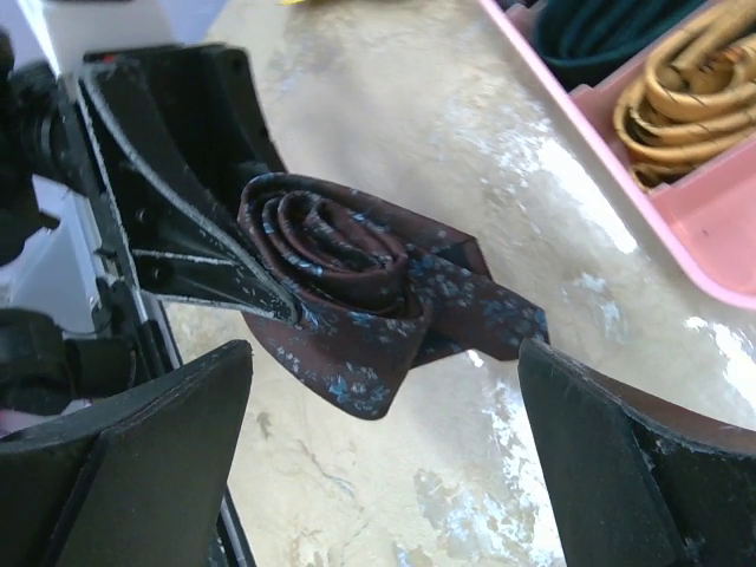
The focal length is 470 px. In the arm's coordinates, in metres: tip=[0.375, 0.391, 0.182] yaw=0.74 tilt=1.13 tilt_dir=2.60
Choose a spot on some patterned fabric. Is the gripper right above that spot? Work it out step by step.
Patterned fabric: pixel (395, 288)
Where the gripper would land: (481, 354)
Offset right in the image ≈ -0.012 m
Offset up in the image ≈ 0.024 m
Image right, in the arm's axes = (cos(yaw), sin(yaw)) = (cos(0.74), sin(0.74)) = (0.738, 0.674)
Image up, in the arm's axes = (-sin(yaw), cos(yaw)) = (-0.674, 0.738)
Move = offset right × image right + offset up × image up = -0.012 × (0.738, 0.674) + 0.024 × (-0.674, 0.738) = (-0.025, 0.010) m
Target = tip + move = (0.375, 0.391) + (-0.025, 0.010) = (0.350, 0.401) m
Distance to move = √((-0.025)² + 0.010²) = 0.027 m
Lined up (within 0.02 m)? 0.027 ≥ 0.02, so no
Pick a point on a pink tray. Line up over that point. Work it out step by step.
Pink tray: pixel (702, 215)
Where the gripper would land: (481, 354)
Offset right in the image ≈ 0.102 m
Offset up in the image ≈ 0.071 m
Image right, in the arm's axes = (cos(yaw), sin(yaw)) = (cos(0.74), sin(0.74)) = (0.738, 0.674)
Image up, in the arm's axes = (-sin(yaw), cos(yaw)) = (-0.674, 0.738)
Move = offset right × image right + offset up × image up = 0.102 × (0.738, 0.674) + 0.071 × (-0.674, 0.738) = (0.027, 0.121) m
Target = tip + move = (0.375, 0.391) + (0.027, 0.121) = (0.402, 0.512) m
Distance to move = √(0.027² + 0.121²) = 0.124 m
Already lined up (within 0.02 m)? 0.124 ≥ 0.02, so no
